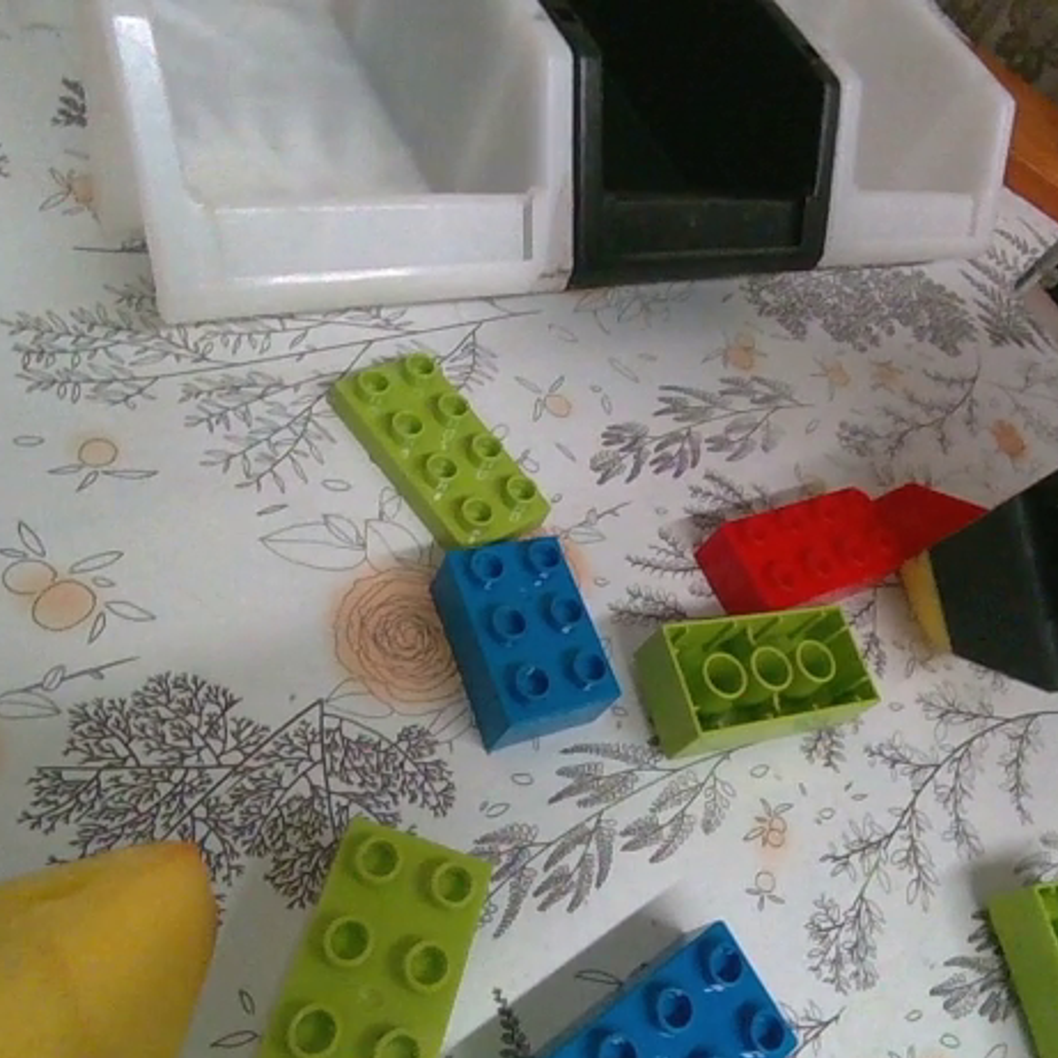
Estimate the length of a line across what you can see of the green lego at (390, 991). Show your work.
Actual size ≈ 3.2 cm
Edge pixels: (297, 956), (451, 1015)
Size in the image = √((451 - 297)² + (1015 - 956)²) = 165 px
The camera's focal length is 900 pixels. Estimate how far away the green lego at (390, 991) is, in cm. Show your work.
Depth = focal length × actual size / size in the image = 900 × 3.2 / 165 = 17.5 cm
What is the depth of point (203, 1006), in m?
0.172
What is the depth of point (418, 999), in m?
0.171
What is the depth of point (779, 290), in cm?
38.4
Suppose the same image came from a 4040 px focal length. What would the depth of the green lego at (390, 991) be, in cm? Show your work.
Depth = focal length × actual size / size in the image = 4040 × 3.2 / 165 = 78.4 cm
